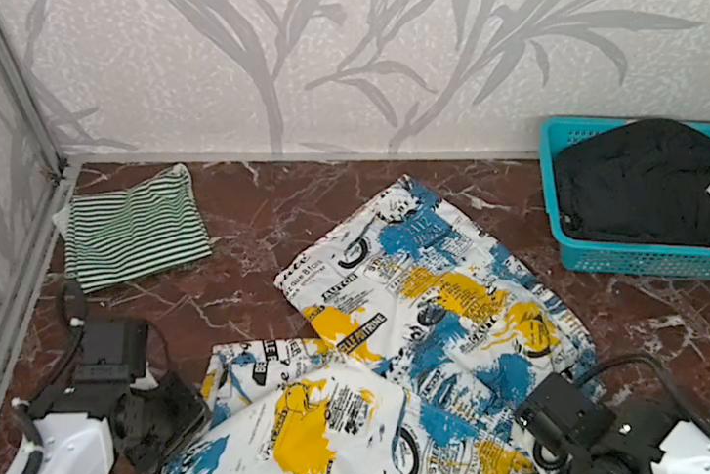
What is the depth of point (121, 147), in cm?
126.6
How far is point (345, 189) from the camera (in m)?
1.21
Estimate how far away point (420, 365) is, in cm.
97.9
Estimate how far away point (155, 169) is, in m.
1.22
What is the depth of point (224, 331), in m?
1.03
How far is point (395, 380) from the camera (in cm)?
96.1
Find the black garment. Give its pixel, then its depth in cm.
(627, 181), 107.9 cm
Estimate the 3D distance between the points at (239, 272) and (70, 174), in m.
0.40
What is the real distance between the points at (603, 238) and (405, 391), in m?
0.34
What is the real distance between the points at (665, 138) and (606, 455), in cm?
65.9
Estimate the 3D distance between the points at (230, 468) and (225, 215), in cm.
43.1
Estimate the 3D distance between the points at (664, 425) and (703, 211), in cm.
52.8
